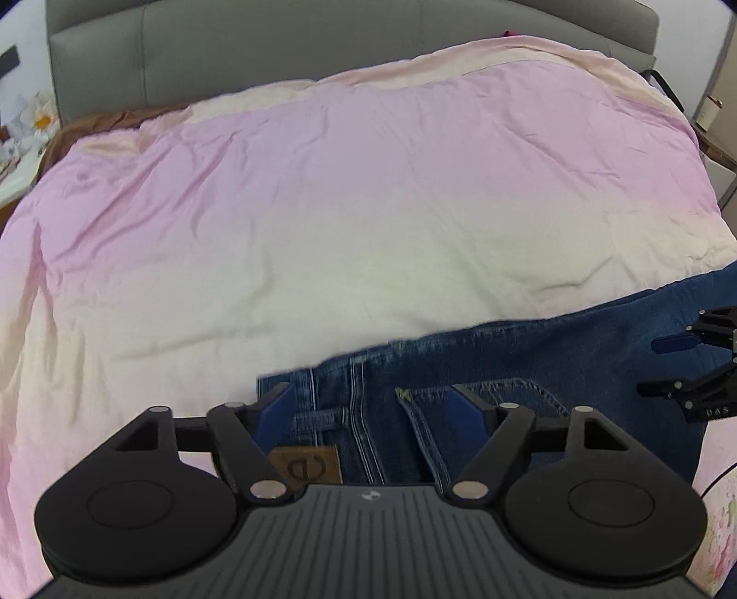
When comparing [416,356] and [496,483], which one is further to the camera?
[416,356]

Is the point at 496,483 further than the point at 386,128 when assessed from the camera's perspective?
No

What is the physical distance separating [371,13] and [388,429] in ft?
2.57

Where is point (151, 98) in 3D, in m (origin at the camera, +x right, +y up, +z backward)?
(-0.483, 0.462, -0.533)

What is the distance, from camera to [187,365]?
0.26 meters

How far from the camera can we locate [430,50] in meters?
0.60

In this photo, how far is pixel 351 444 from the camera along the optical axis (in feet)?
0.73

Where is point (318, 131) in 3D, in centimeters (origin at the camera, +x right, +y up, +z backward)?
(-7.5, 25.3, -43.8)

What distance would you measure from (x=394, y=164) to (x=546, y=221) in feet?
0.69

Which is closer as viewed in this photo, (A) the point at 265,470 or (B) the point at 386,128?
(A) the point at 265,470

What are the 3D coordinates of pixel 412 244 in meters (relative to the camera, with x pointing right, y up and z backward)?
(0.043, 0.067, -0.348)

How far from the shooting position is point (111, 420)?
22.1 cm

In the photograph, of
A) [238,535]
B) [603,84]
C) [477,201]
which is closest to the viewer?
[238,535]

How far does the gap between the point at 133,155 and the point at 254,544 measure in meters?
0.57

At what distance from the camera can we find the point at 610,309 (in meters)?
0.33

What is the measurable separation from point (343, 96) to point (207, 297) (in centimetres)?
40.2

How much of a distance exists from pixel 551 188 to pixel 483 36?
48.3cm

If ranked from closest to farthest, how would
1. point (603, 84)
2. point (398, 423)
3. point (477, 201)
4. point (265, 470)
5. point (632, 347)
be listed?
point (265, 470) < point (398, 423) < point (632, 347) < point (477, 201) < point (603, 84)

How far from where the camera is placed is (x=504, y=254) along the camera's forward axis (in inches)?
14.07

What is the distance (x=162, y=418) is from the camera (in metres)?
0.08

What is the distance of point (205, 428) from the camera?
0.09 m

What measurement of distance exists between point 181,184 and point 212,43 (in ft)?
1.41

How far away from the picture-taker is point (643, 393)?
0.885 feet
